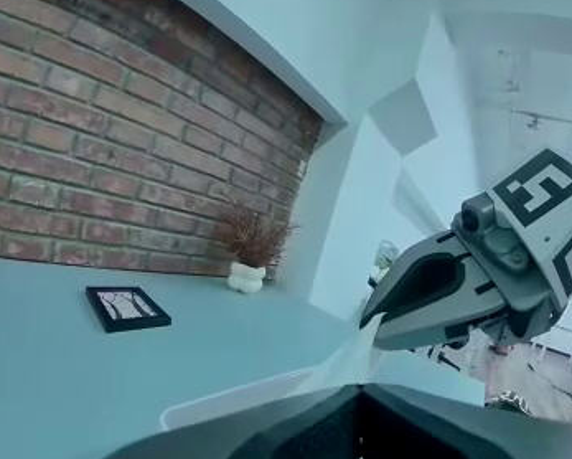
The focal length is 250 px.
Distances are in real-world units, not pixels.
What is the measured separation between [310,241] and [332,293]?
0.768ft

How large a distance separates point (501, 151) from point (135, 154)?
409.4 cm

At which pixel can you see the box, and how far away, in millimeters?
[221,402], 193 millimeters

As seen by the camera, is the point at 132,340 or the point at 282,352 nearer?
the point at 132,340

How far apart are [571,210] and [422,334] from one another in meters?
0.122

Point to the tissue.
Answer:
[350, 362]

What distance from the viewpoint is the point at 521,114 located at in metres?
1.953

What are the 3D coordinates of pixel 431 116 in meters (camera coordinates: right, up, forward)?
(0.595, 0.515, 0.923)

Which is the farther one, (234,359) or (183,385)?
(234,359)

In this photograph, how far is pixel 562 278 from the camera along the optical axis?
8.5 cm

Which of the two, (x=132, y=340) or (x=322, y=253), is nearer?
(x=132, y=340)

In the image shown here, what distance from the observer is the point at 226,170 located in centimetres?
79.3

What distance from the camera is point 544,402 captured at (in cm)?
149.9

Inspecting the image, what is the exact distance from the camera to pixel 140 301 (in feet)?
1.522

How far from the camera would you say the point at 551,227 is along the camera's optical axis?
8.7 centimetres

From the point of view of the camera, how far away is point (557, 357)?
7.346 feet

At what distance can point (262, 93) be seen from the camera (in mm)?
809

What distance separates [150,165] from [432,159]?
1.745 m

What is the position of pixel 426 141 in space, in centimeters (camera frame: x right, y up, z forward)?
(65.2, 45.2, 106.0)
